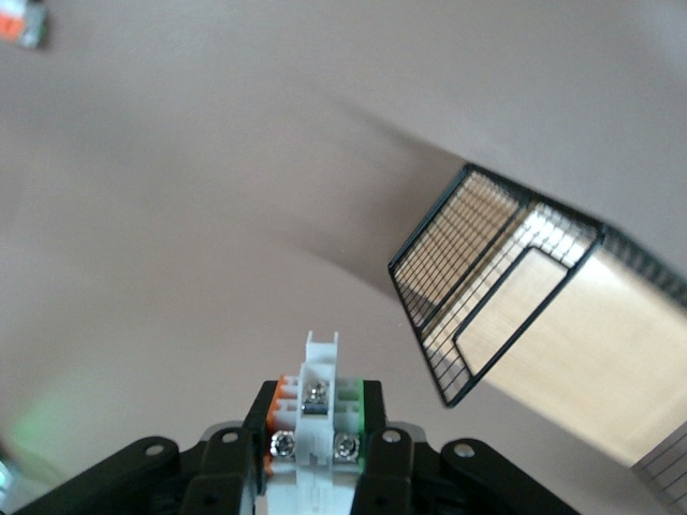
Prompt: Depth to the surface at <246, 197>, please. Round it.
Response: 47 cm

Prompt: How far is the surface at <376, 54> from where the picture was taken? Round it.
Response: 42 cm

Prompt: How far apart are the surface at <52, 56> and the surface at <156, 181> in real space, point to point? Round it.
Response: 15 cm

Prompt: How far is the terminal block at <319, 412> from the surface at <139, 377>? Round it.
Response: 51 cm

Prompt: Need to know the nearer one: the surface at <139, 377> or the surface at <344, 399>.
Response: The surface at <344, 399>

